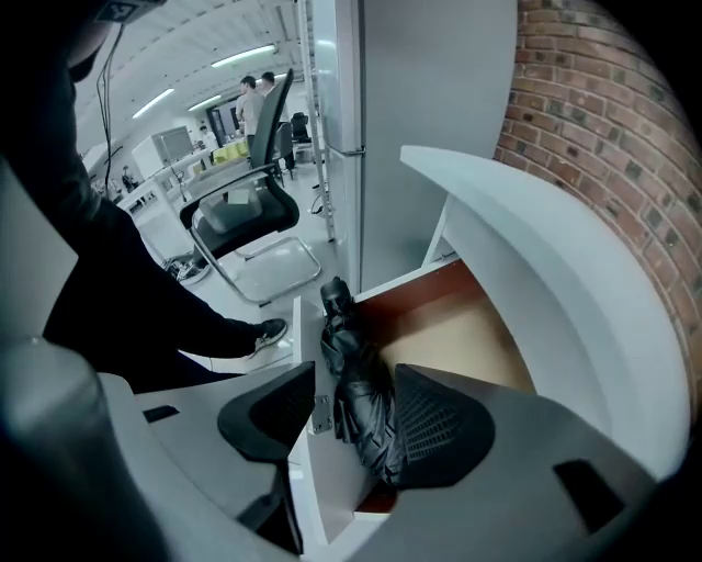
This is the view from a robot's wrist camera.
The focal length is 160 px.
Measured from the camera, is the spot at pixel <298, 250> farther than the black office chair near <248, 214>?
Yes
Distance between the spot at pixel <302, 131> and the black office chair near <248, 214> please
285.9 cm
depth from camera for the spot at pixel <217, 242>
51.3 cm
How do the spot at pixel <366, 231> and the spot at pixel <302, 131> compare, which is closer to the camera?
The spot at pixel <366, 231>
